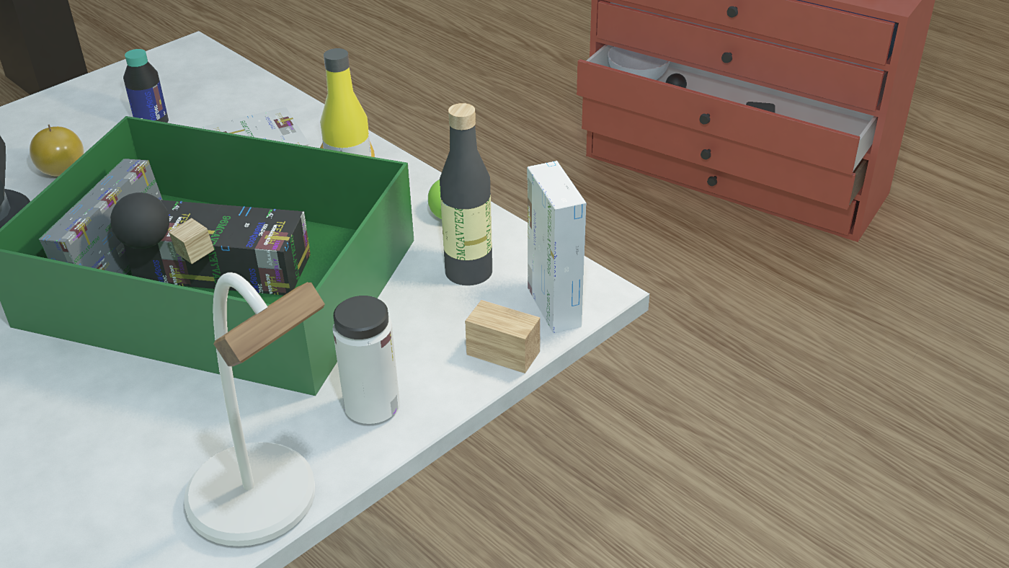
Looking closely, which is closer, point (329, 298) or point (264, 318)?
point (264, 318)

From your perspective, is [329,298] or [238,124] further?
[238,124]

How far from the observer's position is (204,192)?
1.542 meters

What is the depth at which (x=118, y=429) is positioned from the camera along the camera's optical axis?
48.32 inches

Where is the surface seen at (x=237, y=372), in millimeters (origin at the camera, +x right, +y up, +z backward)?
(-299, -99, -1279)

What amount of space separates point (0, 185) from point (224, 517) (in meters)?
0.585

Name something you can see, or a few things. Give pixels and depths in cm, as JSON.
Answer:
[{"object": "box", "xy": [236, 246], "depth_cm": 136.0}]

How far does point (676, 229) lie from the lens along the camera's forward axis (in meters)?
3.038

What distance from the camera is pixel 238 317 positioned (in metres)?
1.221

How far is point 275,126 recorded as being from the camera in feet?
5.542

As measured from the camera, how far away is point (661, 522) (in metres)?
2.274

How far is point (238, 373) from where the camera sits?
1.280 meters

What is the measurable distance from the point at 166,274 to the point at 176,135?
205 millimetres

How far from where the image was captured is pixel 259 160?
1476 millimetres

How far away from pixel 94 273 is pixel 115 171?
0.228m

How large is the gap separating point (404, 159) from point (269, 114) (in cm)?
24.0

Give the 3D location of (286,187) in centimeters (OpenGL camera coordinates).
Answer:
(-28.5, 12.7, -149.0)

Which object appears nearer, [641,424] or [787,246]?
[641,424]
